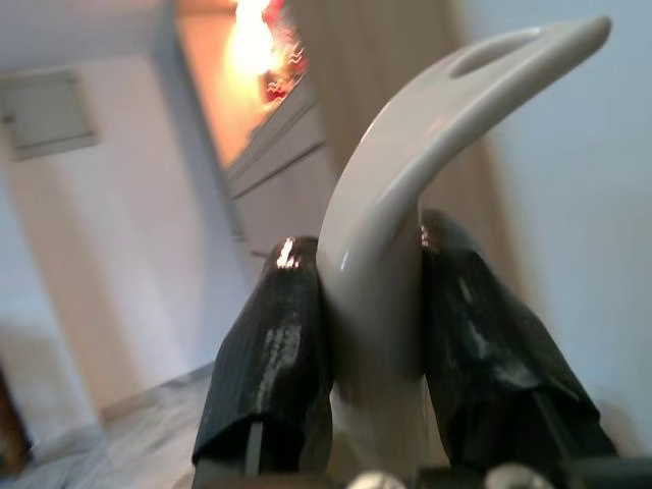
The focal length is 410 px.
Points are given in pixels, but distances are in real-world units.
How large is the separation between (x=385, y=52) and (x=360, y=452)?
3.259 feet

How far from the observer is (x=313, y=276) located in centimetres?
7.7

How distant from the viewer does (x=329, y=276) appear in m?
0.074

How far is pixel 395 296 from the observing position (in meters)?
0.070

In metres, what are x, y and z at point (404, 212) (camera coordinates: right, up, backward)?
(0.012, 0.004, -0.065)

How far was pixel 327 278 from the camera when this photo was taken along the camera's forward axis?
0.075 metres

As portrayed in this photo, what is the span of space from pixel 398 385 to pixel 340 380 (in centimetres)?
1.1

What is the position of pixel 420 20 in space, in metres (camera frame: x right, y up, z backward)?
(0.222, 0.516, -0.973)

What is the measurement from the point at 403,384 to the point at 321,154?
89.9 centimetres

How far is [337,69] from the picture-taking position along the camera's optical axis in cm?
91.4

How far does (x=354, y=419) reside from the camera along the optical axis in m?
0.083

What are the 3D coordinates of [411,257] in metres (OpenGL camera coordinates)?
(0.014, -0.003, -0.068)

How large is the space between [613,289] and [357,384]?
3.269 ft

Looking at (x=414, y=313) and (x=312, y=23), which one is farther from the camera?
(x=312, y=23)

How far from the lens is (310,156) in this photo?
101.9cm

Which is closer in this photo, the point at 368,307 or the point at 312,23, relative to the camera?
the point at 368,307

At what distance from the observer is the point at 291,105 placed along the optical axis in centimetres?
104.1

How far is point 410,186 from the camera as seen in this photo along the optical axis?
64mm

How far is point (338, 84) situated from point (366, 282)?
0.916m
